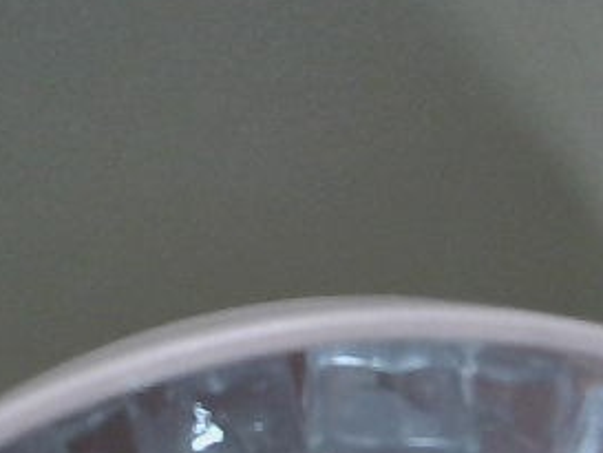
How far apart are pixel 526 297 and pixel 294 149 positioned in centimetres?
5.9

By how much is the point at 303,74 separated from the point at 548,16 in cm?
5.2

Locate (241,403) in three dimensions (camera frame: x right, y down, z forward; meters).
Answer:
(-0.008, 0.024, 0.139)

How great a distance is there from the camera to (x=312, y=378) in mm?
139

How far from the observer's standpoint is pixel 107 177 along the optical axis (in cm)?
20.2

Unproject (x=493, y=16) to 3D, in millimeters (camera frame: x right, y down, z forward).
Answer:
(39, -43, 207)

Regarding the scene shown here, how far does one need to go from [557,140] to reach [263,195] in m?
0.062

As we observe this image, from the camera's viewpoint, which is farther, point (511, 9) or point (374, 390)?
point (511, 9)

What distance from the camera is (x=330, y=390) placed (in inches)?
5.49

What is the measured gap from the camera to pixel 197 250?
0.677 ft

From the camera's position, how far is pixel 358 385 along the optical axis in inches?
5.50

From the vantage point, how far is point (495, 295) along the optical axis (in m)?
0.217

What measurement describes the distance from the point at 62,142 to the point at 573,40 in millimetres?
106

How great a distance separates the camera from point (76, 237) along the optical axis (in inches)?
7.98

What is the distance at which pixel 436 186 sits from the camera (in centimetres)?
21.1

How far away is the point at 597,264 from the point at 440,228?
3.5 cm

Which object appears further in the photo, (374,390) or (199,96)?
(199,96)

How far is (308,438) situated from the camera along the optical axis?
141 mm

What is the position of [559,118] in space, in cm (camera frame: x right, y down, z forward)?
(5.3, -2.2, 21.3)

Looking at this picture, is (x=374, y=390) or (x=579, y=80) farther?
(x=579, y=80)

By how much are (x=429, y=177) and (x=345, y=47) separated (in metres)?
0.032
